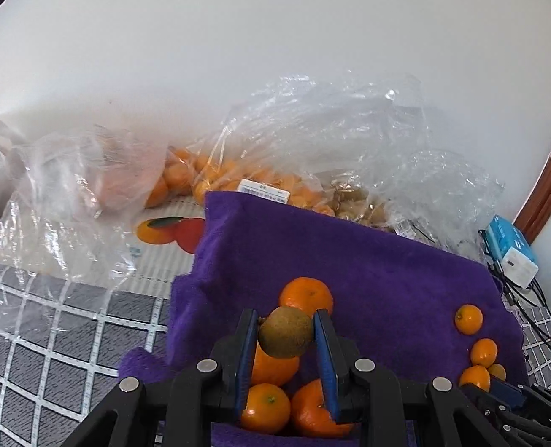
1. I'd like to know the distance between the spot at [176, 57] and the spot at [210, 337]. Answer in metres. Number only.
0.331
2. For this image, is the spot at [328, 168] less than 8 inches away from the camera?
Nope.
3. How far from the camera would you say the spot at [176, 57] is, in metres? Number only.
0.273
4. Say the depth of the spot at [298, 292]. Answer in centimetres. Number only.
18.0
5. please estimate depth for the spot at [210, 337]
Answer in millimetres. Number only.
148
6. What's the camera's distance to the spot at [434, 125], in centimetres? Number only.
33.0
